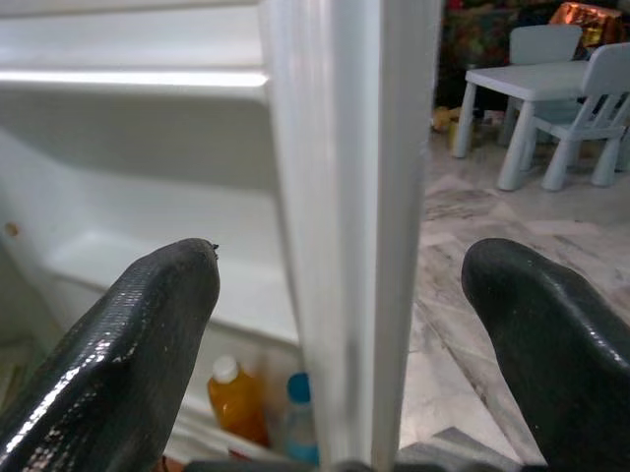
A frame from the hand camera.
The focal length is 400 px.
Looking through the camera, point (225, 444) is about 521 mm away.
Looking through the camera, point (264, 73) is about 230 mm away.
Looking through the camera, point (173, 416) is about 73 mm away.
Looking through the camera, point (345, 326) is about 297 mm away.
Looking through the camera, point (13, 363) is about 516 mm away.
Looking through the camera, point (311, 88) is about 205 mm away.
